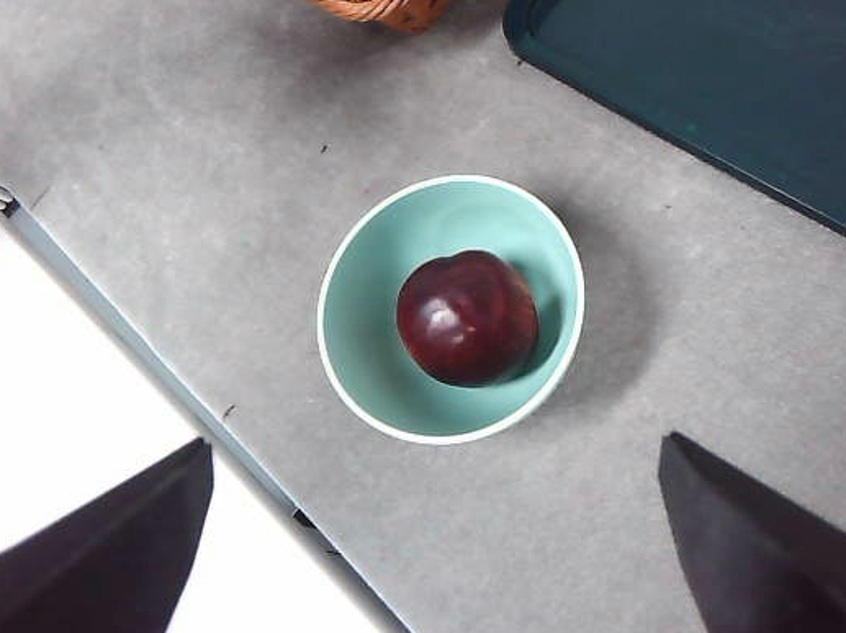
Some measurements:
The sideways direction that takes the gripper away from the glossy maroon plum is left.
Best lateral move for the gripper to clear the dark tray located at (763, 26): left.
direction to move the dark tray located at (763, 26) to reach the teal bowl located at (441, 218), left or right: left
